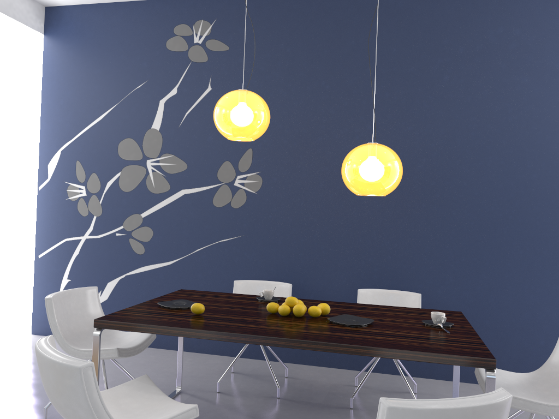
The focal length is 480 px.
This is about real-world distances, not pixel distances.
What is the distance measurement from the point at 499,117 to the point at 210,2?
2904 mm

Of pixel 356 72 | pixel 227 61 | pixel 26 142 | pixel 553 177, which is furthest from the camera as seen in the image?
pixel 26 142

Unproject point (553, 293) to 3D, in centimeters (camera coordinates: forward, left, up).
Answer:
(402, -228, -70)

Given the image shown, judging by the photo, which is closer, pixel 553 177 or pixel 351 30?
pixel 553 177

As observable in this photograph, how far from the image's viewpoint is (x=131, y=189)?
4.91m

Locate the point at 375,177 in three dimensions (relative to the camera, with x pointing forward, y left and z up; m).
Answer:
(2.70, -0.54, 0.18)

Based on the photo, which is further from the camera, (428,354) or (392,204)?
(392,204)

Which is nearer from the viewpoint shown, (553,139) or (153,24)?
(553,139)

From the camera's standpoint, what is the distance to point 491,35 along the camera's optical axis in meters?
4.16

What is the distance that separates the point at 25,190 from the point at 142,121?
167 centimetres

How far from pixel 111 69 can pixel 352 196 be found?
2.80 meters

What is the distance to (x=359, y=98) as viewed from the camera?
173 inches

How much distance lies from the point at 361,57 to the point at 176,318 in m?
2.92

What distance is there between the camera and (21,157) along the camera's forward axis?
5318mm

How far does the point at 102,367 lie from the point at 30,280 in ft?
9.32

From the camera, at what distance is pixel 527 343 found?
13.3 feet

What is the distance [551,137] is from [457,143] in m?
0.74

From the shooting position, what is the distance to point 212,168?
4.72 m

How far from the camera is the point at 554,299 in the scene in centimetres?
402

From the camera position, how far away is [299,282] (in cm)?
450

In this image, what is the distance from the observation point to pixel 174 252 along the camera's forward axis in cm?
479

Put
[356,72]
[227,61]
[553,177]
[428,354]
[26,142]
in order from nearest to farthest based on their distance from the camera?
1. [428,354]
2. [553,177]
3. [356,72]
4. [227,61]
5. [26,142]

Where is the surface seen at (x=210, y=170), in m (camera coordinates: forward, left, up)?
(4.72, 0.67, 0.38)
